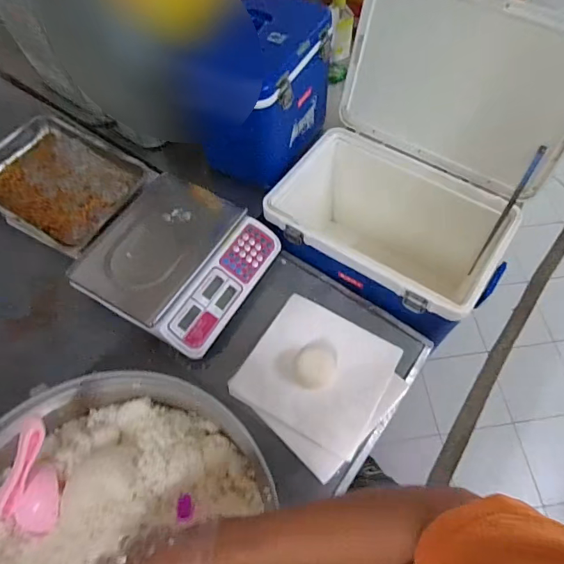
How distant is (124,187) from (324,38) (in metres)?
0.58

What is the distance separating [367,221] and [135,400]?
85.0cm

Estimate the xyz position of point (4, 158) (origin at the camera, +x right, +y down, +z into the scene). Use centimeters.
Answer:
(-70.5, -31.0, 108.3)

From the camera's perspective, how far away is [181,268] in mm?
892

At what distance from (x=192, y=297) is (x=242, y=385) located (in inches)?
8.00

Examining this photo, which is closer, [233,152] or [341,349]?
[341,349]

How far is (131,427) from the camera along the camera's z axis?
0.62 m

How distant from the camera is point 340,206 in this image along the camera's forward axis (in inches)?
47.52

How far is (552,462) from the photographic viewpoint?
139.2 cm

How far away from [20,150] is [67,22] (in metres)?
0.35

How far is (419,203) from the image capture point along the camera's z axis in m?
1.15

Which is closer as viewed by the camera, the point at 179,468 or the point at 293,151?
the point at 179,468

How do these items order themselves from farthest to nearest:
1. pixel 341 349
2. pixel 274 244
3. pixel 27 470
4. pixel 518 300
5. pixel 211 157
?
1. pixel 518 300
2. pixel 211 157
3. pixel 274 244
4. pixel 341 349
5. pixel 27 470

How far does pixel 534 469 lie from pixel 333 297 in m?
1.17

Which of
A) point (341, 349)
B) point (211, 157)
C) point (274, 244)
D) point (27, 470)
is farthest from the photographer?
point (211, 157)

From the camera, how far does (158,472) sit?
563 millimetres

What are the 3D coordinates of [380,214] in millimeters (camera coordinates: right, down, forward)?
(298, -199, 1202)

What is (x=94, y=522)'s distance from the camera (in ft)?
1.73

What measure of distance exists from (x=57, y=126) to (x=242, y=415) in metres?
0.90

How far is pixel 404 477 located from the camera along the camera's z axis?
1.34m

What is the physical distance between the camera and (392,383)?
0.77m

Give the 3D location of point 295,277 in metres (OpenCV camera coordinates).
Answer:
(0.033, -0.007, 0.907)

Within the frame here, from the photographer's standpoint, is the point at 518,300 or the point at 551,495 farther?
the point at 518,300
